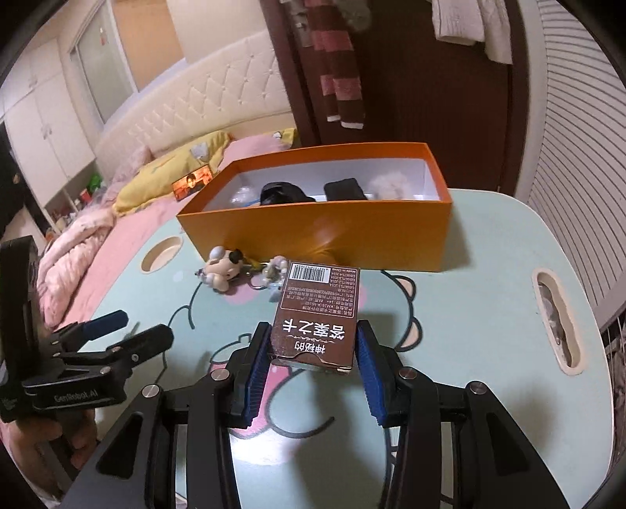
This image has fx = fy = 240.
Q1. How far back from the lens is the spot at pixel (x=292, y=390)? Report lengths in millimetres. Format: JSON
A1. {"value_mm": 142}

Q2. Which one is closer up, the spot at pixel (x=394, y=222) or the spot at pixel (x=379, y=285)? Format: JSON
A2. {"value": "spot at pixel (x=394, y=222)"}

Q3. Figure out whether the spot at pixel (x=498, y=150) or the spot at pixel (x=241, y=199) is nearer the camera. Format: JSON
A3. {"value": "spot at pixel (x=241, y=199)"}

